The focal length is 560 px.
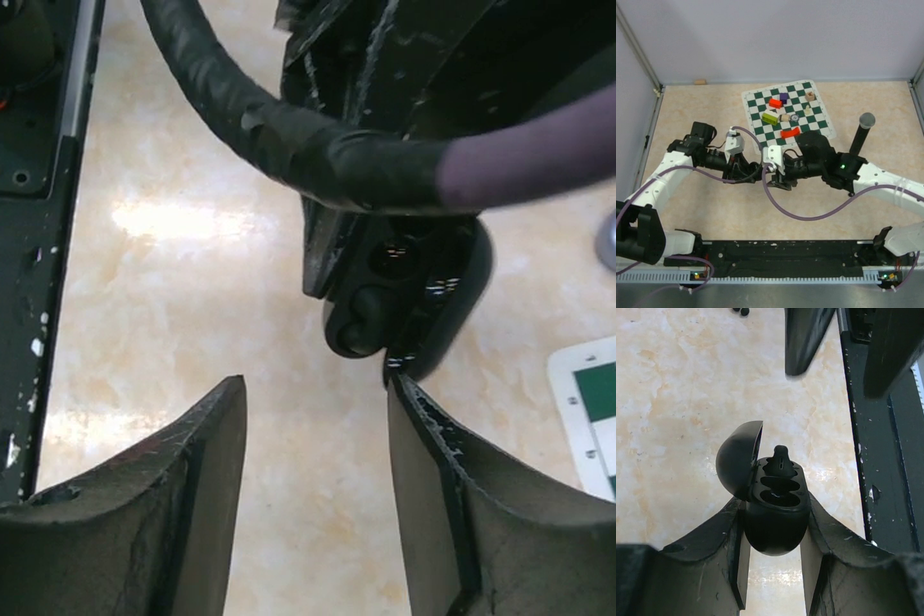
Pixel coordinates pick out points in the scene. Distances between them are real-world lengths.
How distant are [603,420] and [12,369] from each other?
1.272 feet

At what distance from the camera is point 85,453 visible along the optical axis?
1.087ft

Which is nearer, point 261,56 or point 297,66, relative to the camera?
point 297,66

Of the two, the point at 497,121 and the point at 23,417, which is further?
the point at 23,417

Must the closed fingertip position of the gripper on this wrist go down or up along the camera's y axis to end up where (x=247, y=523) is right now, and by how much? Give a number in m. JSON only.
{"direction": "down", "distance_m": 0.108}

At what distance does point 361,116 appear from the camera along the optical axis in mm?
144

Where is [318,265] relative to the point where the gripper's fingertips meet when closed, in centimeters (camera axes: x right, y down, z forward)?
(0.1, -3.5, 3.5)

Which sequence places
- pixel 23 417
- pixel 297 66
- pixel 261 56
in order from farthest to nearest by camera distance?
pixel 261 56, pixel 23 417, pixel 297 66

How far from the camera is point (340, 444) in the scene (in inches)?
13.83

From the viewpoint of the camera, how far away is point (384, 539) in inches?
13.35

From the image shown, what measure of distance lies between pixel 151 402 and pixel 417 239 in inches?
9.19

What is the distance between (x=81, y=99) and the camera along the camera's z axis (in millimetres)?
392

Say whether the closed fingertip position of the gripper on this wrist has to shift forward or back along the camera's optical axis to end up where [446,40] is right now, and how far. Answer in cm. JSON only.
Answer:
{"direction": "back", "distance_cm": 2.3}

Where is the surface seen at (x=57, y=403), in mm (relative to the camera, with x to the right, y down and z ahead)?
(-150, 57, 337)

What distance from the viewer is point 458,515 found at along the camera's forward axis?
7.2cm

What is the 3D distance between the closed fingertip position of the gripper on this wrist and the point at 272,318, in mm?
221

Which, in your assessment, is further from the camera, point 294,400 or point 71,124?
point 71,124

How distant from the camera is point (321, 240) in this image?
0.182 meters

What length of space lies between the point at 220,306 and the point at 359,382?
10.4cm

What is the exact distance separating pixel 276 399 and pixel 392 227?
0.212 metres

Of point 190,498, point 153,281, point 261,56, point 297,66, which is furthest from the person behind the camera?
point 261,56

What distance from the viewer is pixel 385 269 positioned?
17.1cm

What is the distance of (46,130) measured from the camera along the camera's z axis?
372 mm

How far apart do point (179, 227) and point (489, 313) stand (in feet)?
0.732

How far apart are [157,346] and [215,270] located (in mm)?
62

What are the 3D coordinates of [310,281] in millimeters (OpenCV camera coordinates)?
(1, -9, 191)

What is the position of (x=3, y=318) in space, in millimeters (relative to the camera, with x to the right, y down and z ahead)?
(-185, 7, 344)
